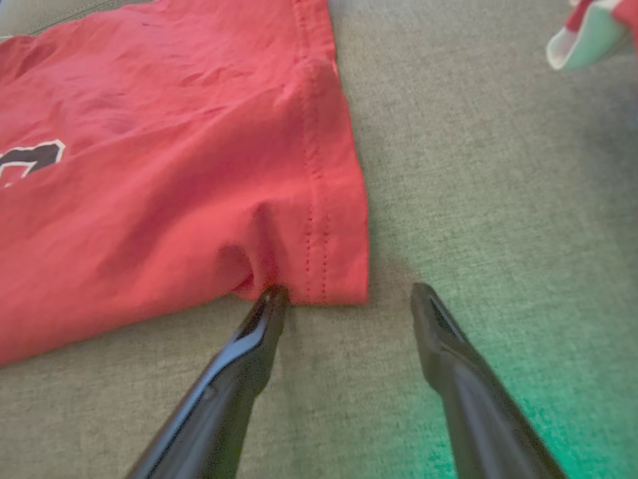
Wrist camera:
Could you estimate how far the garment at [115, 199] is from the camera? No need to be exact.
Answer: Somewhere near 0.12 m.
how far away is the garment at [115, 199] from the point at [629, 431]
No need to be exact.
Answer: Roughly 0.17 m in a straight line.
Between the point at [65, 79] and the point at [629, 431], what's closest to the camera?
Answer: The point at [629, 431] is the nearer one.
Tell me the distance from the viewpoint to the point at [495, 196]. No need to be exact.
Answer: I'd say 0.11 m.
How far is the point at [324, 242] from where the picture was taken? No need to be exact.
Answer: 0.11 m.
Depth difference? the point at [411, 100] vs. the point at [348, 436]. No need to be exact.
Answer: About 0.05 m further away.
